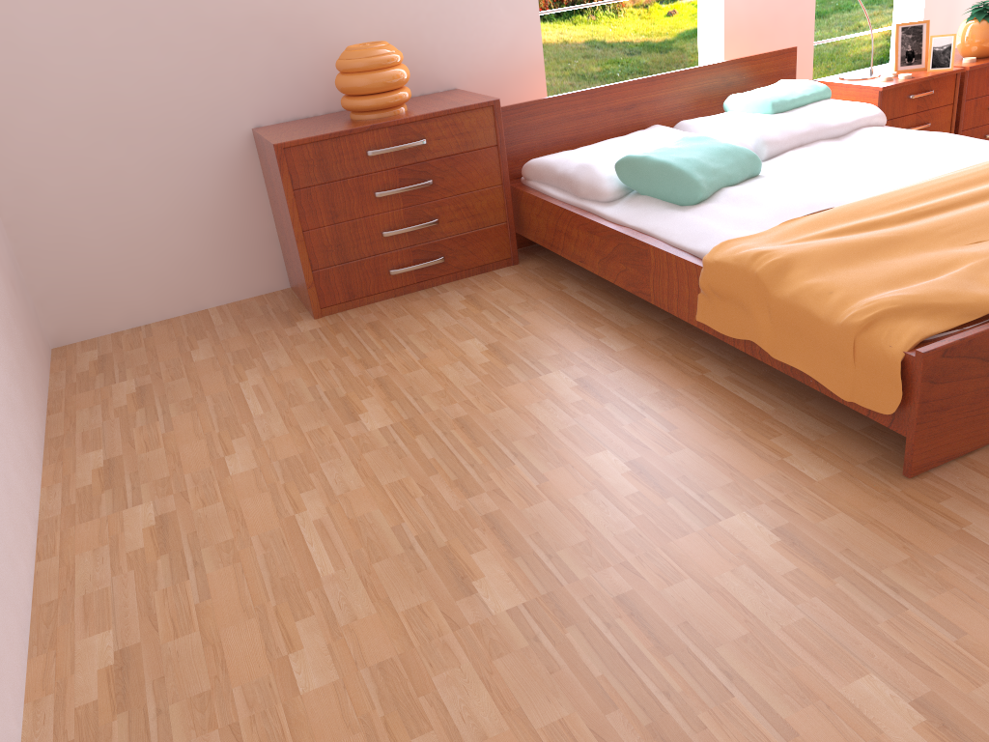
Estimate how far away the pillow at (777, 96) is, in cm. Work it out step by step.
Edge pixels: (727, 111), (823, 84)
Real span ≈ 40.2 cm
Span in pixels = √((823 − 727)² + (111 − 84)²) = 100 px
Focal length ≈ 860 px
Distance from the camera = focal length × real span / span in pixels = 860 × 40.2 / 100 = 345.7 cm
